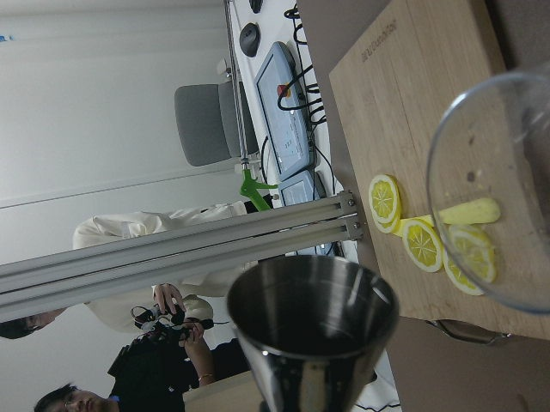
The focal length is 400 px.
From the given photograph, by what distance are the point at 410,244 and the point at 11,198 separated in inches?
94.77

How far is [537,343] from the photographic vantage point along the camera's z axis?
334mm

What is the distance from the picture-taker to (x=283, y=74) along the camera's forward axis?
35.99 inches

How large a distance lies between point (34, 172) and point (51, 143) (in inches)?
7.53

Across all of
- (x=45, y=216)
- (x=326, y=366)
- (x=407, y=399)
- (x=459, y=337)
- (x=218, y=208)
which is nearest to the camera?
(x=326, y=366)

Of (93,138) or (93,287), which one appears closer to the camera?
(93,287)

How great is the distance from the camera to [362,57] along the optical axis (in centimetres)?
46.0

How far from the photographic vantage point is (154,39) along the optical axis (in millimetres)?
2469

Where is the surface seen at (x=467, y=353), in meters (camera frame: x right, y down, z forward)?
(0.202, 0.152, 0.418)

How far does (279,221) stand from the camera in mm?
533

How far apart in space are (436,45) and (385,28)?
0.260 feet

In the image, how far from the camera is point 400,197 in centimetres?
44.4

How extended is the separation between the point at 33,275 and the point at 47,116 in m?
2.21

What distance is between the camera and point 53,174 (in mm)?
2287

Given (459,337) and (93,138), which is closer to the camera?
(459,337)

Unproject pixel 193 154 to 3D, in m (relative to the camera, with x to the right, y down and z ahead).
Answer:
(-0.451, -0.295, 2.207)

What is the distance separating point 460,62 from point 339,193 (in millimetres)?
262

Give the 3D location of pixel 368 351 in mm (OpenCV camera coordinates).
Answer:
(35, 55, 153)

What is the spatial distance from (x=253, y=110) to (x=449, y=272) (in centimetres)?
99.6

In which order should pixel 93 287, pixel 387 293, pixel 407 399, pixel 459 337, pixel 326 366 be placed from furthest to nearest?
pixel 407 399 > pixel 93 287 > pixel 459 337 > pixel 387 293 > pixel 326 366

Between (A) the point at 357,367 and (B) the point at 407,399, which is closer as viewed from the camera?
(A) the point at 357,367

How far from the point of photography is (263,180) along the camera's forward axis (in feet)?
4.43

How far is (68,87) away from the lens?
234.2cm
